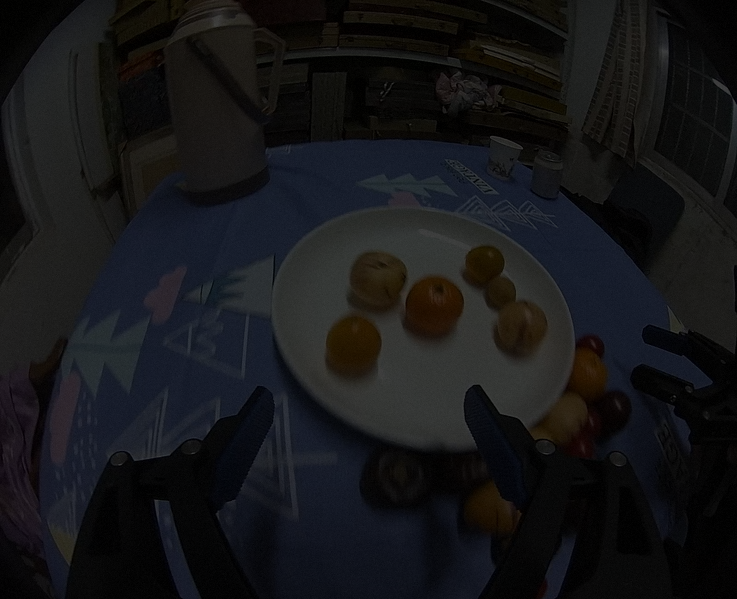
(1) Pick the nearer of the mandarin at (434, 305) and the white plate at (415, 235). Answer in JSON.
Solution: {"result": "mandarin"}
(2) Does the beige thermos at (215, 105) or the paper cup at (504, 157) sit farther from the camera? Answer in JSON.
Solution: {"result": "paper cup"}
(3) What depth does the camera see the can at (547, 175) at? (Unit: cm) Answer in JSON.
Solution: {"result_cm": 42.8}
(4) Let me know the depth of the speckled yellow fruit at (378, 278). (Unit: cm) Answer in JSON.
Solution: {"result_cm": 21.9}
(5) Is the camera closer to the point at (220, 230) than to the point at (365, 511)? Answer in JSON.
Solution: {"result": false}
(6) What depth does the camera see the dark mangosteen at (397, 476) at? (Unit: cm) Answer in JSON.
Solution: {"result_cm": 14.0}
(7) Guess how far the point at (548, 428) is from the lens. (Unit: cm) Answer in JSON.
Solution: {"result_cm": 14.6}
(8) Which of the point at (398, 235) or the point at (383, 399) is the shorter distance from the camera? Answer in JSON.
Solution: {"result": "point at (383, 399)"}
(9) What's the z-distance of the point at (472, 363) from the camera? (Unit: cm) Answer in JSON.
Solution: {"result_cm": 20.8}
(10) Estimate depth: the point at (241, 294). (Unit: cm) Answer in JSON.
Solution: {"result_cm": 25.7}
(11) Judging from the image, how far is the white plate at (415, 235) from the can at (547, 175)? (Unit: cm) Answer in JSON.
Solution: {"result_cm": 37.4}
